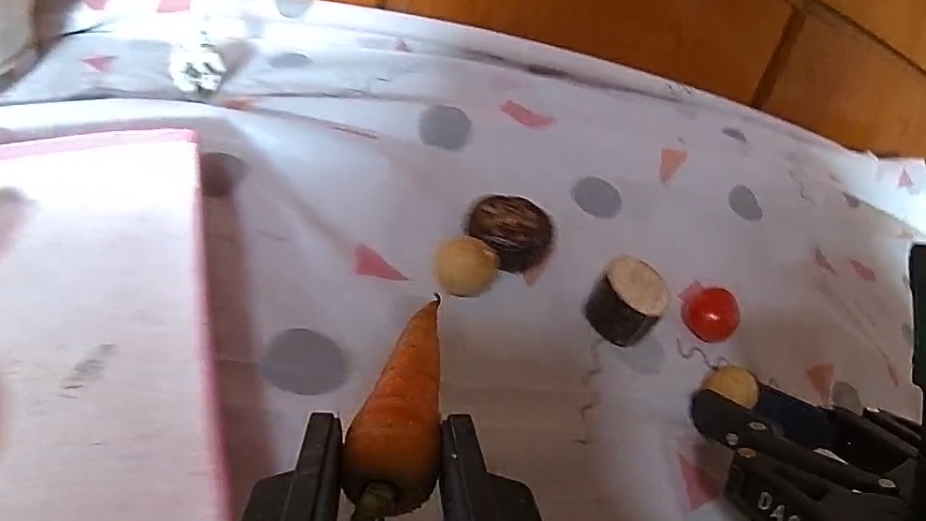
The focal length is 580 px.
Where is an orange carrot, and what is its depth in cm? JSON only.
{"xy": [393, 447], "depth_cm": 10.7}
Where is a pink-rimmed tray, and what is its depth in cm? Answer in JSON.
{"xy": [51, 422], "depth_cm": 16.3}
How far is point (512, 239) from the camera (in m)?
0.257
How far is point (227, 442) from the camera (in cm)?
17.4
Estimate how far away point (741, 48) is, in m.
0.443
